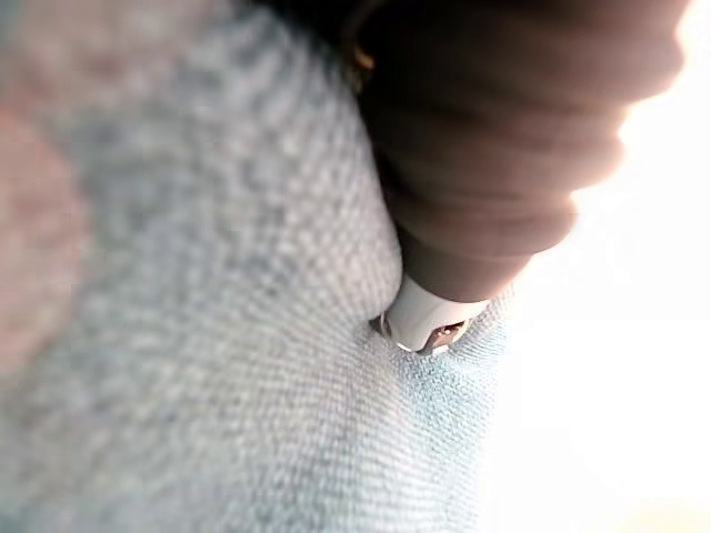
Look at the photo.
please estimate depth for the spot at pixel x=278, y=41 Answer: 57 millimeters
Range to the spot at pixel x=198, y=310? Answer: 62 millimeters
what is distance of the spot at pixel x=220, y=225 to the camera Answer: 60 millimeters
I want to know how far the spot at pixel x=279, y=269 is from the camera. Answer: 69 millimeters
